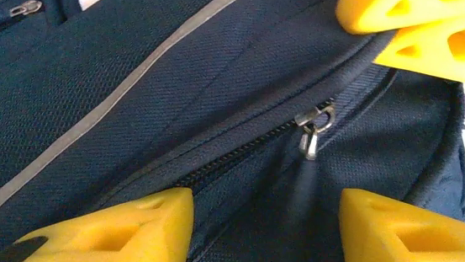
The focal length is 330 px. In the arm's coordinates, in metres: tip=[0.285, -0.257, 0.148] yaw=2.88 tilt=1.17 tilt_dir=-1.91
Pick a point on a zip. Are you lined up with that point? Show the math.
Zip: pixel (304, 120)
Spot straight below the gripper: (258, 215)
Error right in the picture ≈ 0.009 m
Error up in the picture ≈ 0.021 m
Picture right, in the arm's axes = (cos(yaw), sin(yaw)) = (cos(2.88), sin(2.88)) = (-0.966, 0.259)
Picture up, in the arm's axes = (-sin(yaw), cos(yaw)) = (-0.259, -0.966)
Move = error right * picture right + error up * picture up = 0.009 * (-0.966, 0.259) + 0.021 * (-0.259, -0.966) = (-0.014, -0.018) m
New position = tip + move = (0.285, -0.257) + (-0.014, -0.018) = (0.271, -0.275) m
Distance to move = sqrt((-0.014)^2 + (-0.018)^2) = 0.023 m
Lined up (within 0.02 m)? 0.023 >= 0.02, so no
